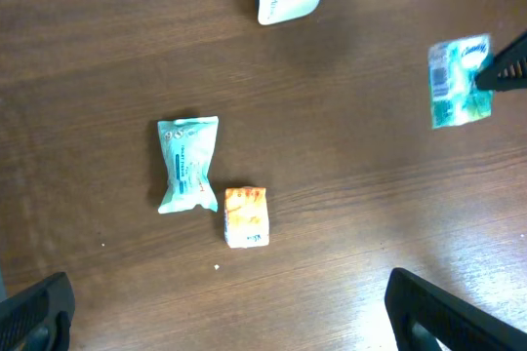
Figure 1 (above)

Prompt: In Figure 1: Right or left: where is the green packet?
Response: right

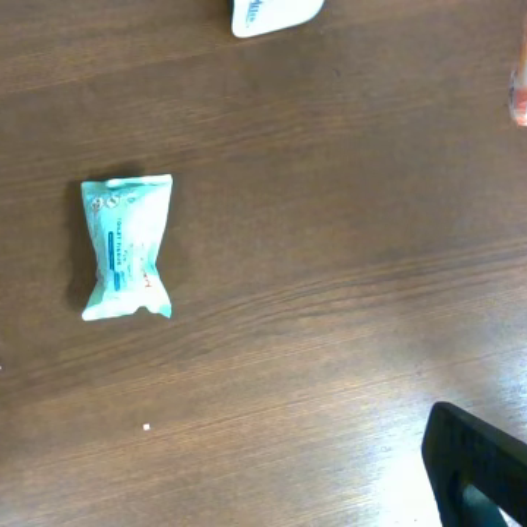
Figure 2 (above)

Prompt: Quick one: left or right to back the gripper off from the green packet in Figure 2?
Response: right

